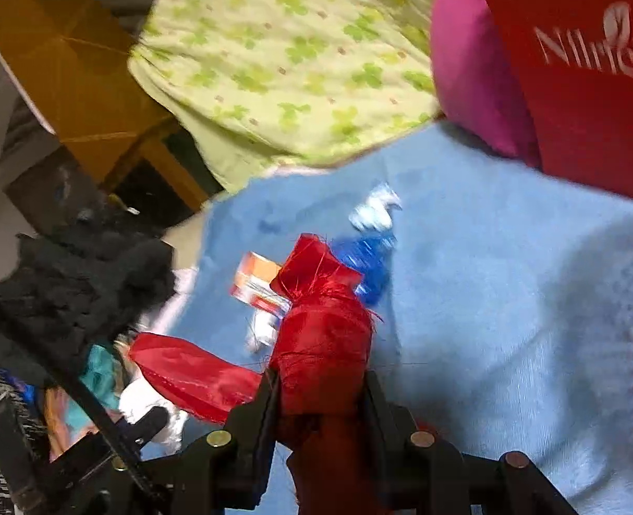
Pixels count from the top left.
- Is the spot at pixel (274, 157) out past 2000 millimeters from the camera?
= no
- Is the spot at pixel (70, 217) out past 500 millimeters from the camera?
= yes
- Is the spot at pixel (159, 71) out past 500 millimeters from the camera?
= yes
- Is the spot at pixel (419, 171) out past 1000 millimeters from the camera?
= no
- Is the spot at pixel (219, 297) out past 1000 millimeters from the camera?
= no
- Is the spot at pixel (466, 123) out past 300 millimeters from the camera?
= yes
